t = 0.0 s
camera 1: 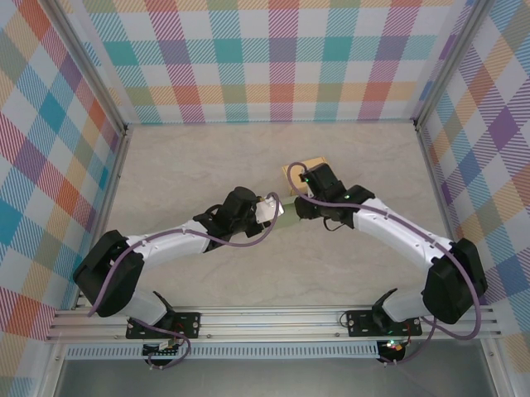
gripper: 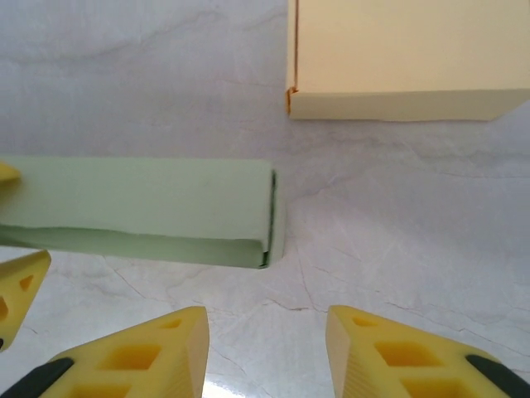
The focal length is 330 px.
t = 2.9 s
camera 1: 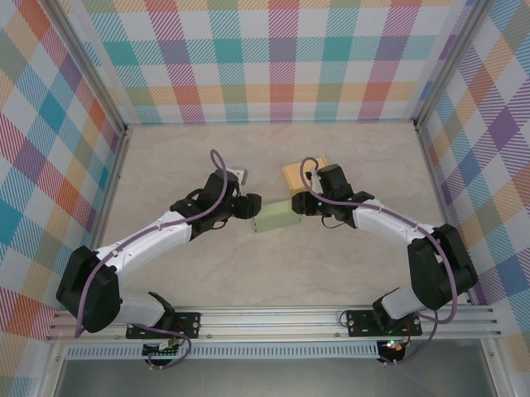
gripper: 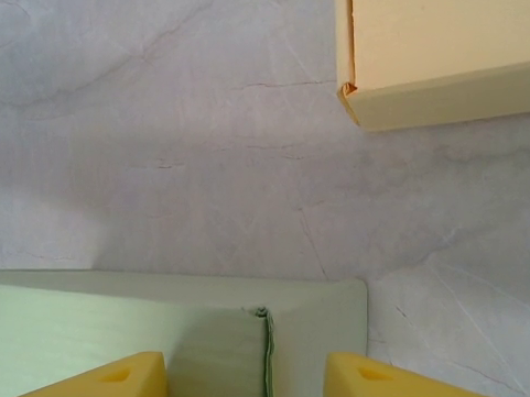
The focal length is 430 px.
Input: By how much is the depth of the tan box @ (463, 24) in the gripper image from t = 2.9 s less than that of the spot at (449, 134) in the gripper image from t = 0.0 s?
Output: 8.9 centimeters
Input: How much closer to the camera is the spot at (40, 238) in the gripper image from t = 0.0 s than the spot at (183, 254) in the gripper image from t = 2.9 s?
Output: 7.9 centimeters
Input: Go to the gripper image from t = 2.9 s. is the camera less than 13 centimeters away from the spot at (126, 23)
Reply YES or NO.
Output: NO
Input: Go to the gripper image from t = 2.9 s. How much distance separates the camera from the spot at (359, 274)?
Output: About 18.1 centimeters
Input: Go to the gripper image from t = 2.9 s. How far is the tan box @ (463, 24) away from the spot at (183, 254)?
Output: About 15.3 centimeters
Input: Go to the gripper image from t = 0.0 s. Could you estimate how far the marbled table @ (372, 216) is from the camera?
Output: About 22.8 centimeters
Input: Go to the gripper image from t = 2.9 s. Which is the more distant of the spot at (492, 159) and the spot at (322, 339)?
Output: The spot at (492, 159)
